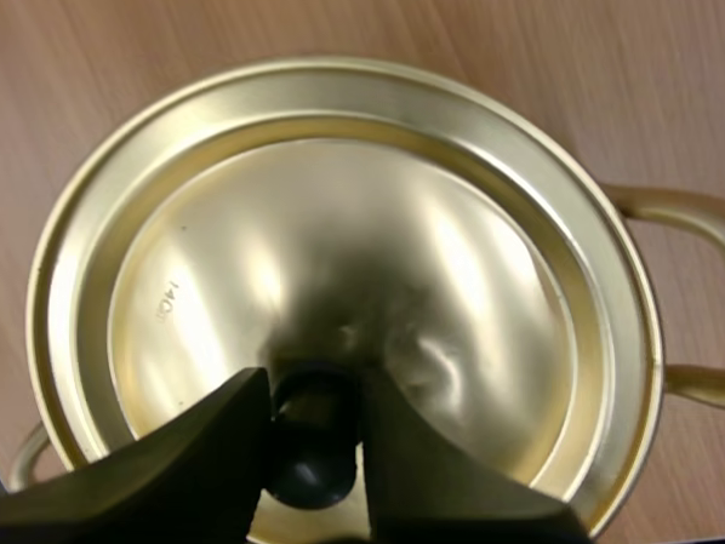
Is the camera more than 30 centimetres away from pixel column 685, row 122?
No

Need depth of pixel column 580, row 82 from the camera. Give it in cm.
16.6 centimetres from the camera.

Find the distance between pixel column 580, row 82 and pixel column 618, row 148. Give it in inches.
About 1.1 inches, straight-line.

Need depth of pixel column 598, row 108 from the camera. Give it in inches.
Approximately 6.6 inches.

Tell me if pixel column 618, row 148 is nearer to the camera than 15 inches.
Yes

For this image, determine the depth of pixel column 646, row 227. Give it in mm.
Estimated at 176 millimetres.

